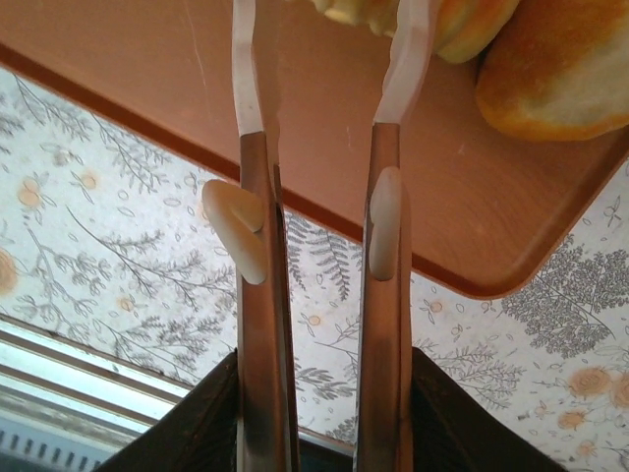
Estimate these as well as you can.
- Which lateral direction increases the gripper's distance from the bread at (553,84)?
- left
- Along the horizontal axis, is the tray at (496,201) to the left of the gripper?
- nope
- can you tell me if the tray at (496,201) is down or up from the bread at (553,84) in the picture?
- down
